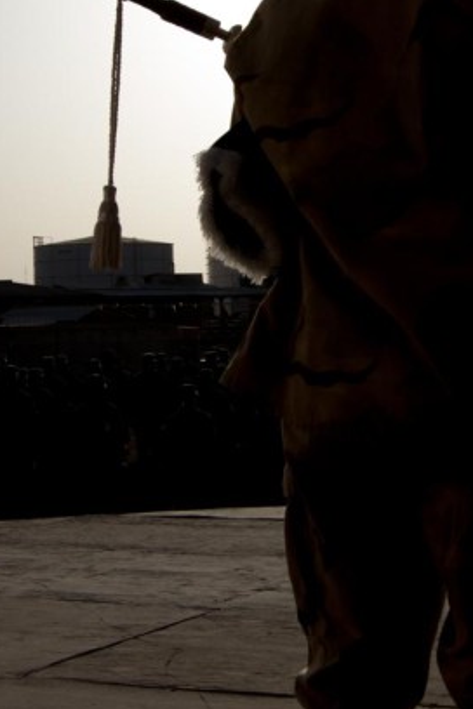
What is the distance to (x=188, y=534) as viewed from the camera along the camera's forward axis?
8817 mm

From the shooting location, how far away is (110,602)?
6.61 meters

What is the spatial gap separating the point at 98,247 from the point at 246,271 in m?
0.71

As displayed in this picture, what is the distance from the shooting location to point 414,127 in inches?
81.7

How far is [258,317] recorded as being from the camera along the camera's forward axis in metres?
2.34

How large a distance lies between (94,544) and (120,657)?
10.1 ft

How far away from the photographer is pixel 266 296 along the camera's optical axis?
232 centimetres

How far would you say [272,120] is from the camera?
222 centimetres

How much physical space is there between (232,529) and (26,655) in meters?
3.55

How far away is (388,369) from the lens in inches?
83.2

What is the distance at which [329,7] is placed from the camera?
216 cm

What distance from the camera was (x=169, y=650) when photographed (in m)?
5.49

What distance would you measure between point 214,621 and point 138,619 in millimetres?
294

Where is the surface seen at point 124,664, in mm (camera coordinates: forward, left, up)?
(5292, 349, -968)

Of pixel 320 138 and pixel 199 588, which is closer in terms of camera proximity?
pixel 320 138

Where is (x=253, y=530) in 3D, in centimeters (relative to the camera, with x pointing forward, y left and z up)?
(886, -9, -93)

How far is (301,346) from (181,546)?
20.2 ft

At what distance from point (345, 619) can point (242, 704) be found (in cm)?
254

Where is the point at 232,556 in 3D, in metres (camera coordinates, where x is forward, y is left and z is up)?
(7.86, 0.02, -0.94)
